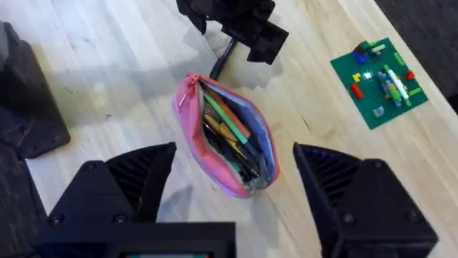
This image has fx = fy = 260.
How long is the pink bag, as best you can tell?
20.9 cm
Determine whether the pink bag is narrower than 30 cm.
yes
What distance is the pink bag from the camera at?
40.5 cm
